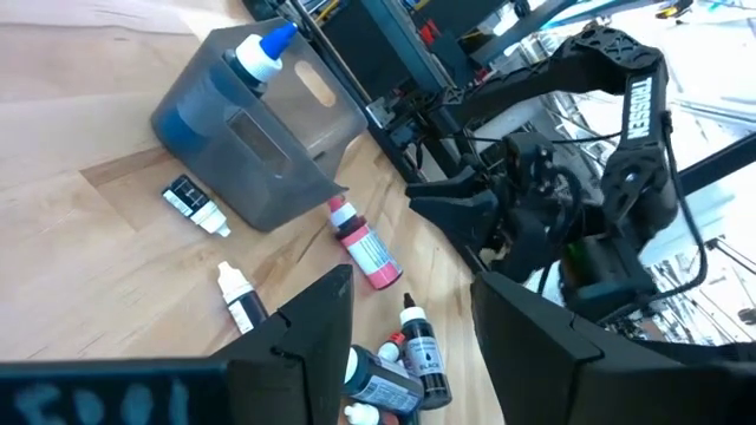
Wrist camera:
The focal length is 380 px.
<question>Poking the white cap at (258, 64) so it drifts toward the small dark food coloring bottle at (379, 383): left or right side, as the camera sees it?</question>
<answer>Left</answer>
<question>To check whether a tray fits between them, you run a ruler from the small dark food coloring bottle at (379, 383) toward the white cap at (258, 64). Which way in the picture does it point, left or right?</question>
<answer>Left</answer>
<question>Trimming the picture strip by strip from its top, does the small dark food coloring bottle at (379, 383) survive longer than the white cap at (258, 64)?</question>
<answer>Yes</answer>
